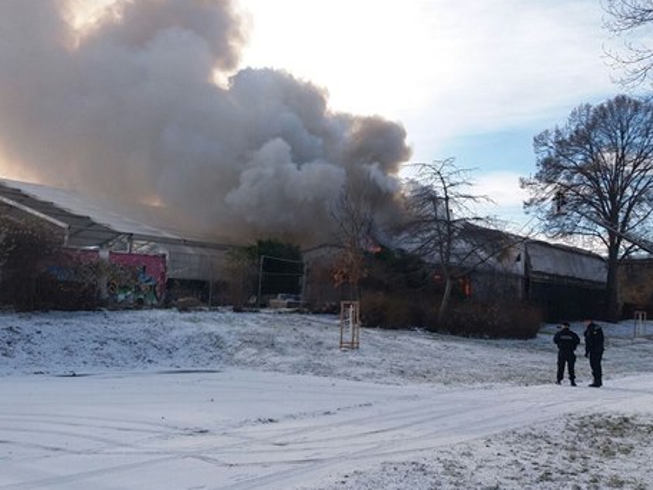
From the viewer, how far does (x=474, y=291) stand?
112ft

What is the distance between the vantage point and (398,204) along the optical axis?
132 feet

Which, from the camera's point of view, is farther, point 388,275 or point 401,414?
point 388,275

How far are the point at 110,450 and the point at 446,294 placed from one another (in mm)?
22907

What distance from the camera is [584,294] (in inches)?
2009

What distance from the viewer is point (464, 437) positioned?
348 inches

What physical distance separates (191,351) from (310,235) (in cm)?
2494

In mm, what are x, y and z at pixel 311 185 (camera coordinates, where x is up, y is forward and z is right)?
(3262, 40633, -824)

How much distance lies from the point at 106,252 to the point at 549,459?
17.4 metres

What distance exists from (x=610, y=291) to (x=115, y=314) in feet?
126

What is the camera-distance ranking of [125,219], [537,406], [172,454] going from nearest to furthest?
[172,454]
[537,406]
[125,219]

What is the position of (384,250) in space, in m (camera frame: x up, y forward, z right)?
(-0.22, 33.11, 2.60)

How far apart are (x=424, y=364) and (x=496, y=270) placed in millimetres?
18404

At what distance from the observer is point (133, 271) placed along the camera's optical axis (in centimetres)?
2353

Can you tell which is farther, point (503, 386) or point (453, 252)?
point (453, 252)

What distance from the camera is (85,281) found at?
2008 centimetres

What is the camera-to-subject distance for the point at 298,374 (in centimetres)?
1561

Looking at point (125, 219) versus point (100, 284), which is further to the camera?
point (125, 219)

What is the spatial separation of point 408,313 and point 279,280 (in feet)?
25.7

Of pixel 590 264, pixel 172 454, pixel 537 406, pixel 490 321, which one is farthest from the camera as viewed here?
pixel 590 264

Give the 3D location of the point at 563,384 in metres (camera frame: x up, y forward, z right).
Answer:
(-3.06, 16.18, 5.19)

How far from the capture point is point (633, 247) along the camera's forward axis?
4725 centimetres

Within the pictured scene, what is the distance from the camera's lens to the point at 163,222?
1741 inches
